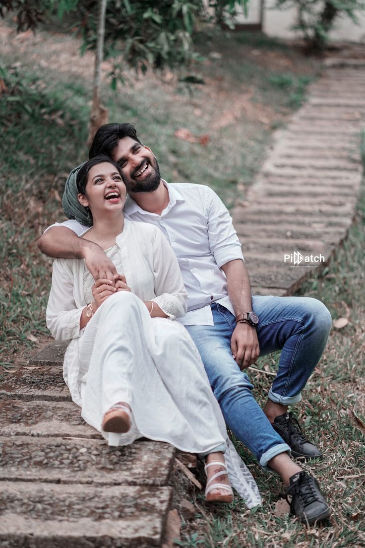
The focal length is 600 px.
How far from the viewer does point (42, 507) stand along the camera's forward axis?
6.59ft

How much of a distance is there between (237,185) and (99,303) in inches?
154

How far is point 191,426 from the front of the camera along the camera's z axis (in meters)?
2.38

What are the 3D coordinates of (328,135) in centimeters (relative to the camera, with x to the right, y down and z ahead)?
(175, -166, 725)

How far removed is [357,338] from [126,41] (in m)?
2.92

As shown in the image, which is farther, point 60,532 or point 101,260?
point 101,260

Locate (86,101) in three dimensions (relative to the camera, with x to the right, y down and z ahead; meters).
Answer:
(-0.97, -1.73, 6.04)

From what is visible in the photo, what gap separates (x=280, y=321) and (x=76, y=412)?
39.6 inches

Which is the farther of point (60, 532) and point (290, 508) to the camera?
point (290, 508)

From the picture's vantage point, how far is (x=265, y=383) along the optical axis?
329cm

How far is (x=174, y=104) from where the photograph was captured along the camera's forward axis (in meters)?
7.45

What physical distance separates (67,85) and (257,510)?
505 cm

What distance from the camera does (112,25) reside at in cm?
502

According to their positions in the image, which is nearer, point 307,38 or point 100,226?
point 100,226

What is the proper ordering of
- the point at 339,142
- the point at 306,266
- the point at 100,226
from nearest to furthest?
the point at 100,226
the point at 306,266
the point at 339,142

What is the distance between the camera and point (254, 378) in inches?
129

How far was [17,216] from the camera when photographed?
4402mm

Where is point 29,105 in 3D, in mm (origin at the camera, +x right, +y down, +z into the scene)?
(-1329, -1462, 5238)

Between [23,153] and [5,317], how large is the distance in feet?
5.95

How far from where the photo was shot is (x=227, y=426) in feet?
9.49

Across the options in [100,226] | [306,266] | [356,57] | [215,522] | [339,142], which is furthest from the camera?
[356,57]

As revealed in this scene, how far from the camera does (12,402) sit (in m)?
2.68

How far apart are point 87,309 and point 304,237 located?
115 inches
